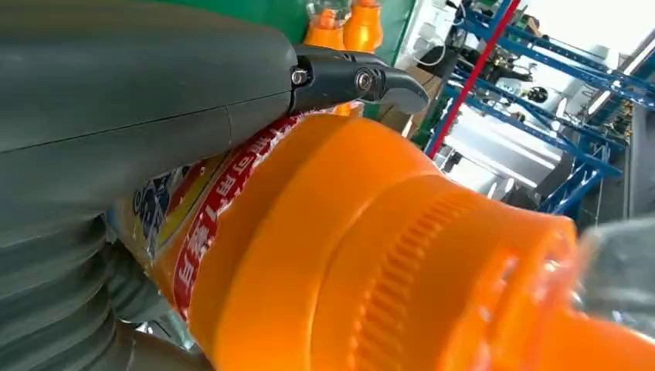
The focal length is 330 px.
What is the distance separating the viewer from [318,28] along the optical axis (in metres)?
0.44

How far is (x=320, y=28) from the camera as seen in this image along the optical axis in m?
0.44
